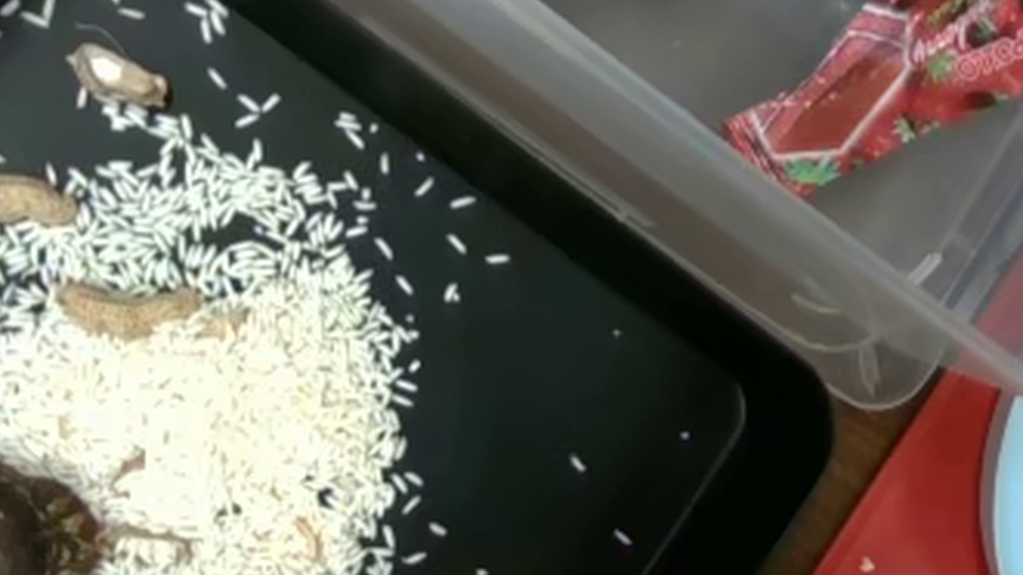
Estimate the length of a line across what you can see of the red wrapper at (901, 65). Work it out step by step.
Actual span ≈ 4.3 cm
Edge pixels: (870, 3), (933, 127)
Span in the image = √((933 - 870)² + (127 - 3)²) = 139 px
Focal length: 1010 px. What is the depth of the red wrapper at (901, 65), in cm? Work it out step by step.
Depth = focal length × actual span / span in the image = 1010 × 4.3 / 139 = 31.2 cm
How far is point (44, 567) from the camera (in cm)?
26.1
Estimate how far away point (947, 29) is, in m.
0.32
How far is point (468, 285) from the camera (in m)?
0.30
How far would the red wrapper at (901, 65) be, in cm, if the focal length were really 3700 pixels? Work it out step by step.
Depth = focal length × actual span / span in the image = 3700 × 4.3 / 139 = 114.5 cm
